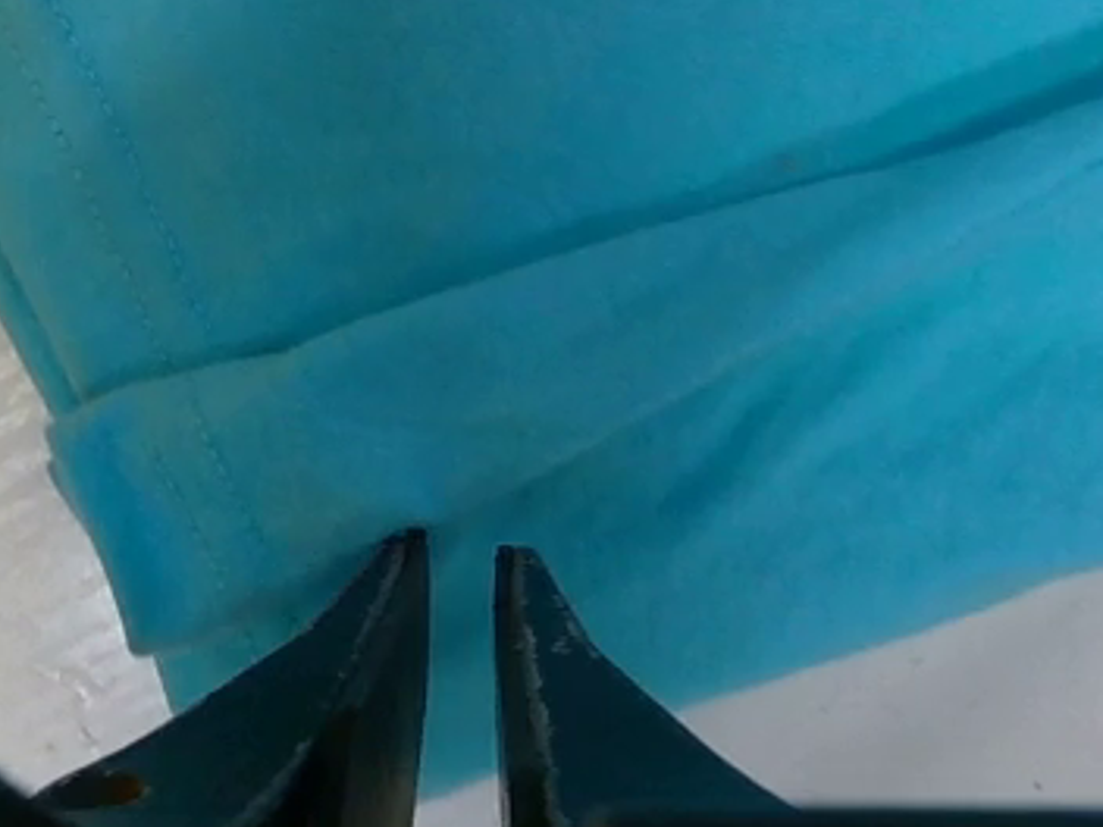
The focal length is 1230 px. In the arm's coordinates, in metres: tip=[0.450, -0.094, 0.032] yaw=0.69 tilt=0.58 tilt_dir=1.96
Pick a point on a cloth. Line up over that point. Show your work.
Cloth: at (831, 151)
Spot straight below the gripper: (446, 527)
Gap right in the image ≈ 0.049 m
Gap up in the image ≈ 0.047 m
Image right, in the arm's axes = (cos(yaw), sin(yaw)) = (cos(0.69), sin(0.69)) = (0.771, 0.637)
Image up, in the arm's axes = (-sin(yaw), cos(yaw)) = (-0.637, 0.771)
Move = gap right · image right + gap up · image up = 0.049 · (0.771, 0.637) + 0.047 · (-0.637, 0.771) = (0.008, 0.067) m
Target = tip + move = (0.450, -0.094) + (0.008, 0.067) = (0.458, -0.027) m
Distance to move = √(0.008² + 0.067²) = 0.067 m
Already lined up (within 0.02 m)? 0.067 ≥ 0.02, so no
